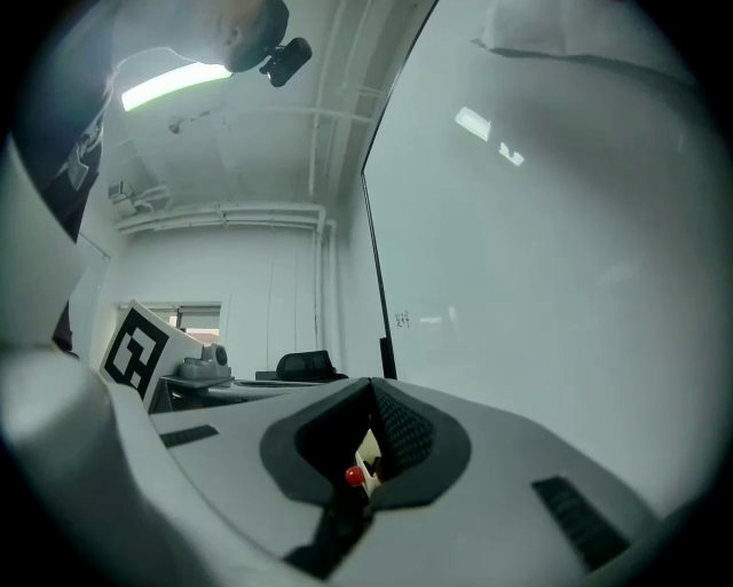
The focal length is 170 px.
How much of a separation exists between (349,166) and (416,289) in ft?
8.49

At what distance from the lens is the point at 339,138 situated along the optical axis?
164.4 cm

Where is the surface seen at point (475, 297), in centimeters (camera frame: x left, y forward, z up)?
(-10.6, 15.8, -0.7)

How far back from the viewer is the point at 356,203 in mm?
2054

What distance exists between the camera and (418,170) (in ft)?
0.79

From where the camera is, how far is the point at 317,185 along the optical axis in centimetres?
226.0

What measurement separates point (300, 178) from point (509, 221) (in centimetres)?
296.4

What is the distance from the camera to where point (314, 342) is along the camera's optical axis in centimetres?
183.2

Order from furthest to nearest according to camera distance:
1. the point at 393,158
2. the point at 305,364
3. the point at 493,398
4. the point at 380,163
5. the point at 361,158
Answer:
the point at 361,158 > the point at 305,364 > the point at 380,163 > the point at 393,158 > the point at 493,398

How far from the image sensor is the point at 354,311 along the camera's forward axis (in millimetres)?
2009

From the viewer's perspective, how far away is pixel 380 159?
1.273 ft

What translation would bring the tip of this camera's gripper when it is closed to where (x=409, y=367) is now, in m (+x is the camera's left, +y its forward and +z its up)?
(-0.074, 0.169, -0.076)

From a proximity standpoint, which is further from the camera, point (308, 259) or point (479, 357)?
point (308, 259)

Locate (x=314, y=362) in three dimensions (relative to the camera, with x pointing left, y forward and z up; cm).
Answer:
(33.8, 99.5, -44.1)

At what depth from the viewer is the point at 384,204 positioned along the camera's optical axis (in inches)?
14.64

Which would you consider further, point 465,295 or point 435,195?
point 435,195

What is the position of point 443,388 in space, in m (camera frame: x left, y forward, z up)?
(-0.094, 0.194, -0.124)

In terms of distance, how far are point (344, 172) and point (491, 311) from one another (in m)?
2.74

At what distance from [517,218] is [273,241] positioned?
8.533ft

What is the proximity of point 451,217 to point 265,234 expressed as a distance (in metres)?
2.64

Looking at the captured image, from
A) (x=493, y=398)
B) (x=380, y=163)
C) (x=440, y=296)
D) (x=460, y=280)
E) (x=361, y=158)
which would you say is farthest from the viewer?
(x=361, y=158)

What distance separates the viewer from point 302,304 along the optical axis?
196.2cm

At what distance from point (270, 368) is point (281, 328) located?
0.45 meters

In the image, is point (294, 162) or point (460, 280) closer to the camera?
point (460, 280)

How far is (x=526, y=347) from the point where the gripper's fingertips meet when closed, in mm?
131

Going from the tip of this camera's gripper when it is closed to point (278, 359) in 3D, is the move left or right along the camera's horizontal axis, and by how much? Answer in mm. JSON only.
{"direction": "left", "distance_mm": 964}

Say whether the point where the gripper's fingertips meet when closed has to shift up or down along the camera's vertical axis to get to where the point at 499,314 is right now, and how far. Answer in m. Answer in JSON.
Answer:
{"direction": "up", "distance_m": 0.032}
